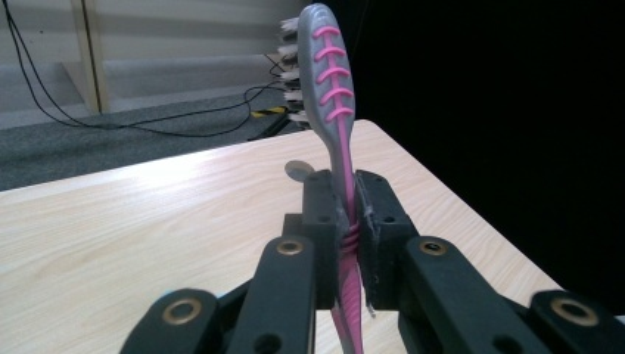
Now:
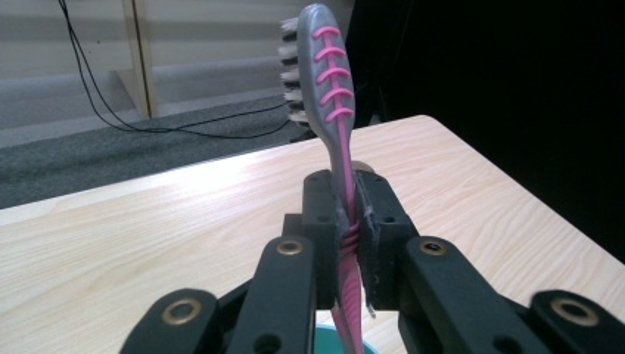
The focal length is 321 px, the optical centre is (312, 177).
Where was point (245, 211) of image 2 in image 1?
[191, 205]
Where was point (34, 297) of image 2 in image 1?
out of view
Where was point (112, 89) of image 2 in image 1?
[57, 82]
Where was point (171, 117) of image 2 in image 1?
[124, 113]
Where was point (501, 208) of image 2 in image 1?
[424, 203]
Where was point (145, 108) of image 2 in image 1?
[94, 103]
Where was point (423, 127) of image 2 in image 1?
[362, 131]
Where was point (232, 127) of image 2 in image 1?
[188, 125]
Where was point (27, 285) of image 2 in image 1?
out of view
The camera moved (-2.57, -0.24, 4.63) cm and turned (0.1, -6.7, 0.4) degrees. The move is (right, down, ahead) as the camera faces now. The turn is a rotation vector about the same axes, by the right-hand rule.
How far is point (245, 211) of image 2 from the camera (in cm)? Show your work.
In image 1: (191, 205)
Lens distortion: small
With the camera's turn undone = (191, 205) rotated by (-0.1, 6.7, -0.4) degrees = (232, 205)
Disparity in x = 232 - 245 = -13 px
Pixels from centre = 232 - 312 = -80 px
Depth = (focal length * move right - pixels from centre * move ahead) / disparity = (321 * (-2.57) - (-80) * 4.63) / (-13) = (-824.97 - (-370.4)) / (-13) = -454.57 / (-13) = 35.0 cm
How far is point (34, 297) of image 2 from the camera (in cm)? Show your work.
In image 1: out of view, so can't triangulate
Estimated depth ≈ 25.0 cm
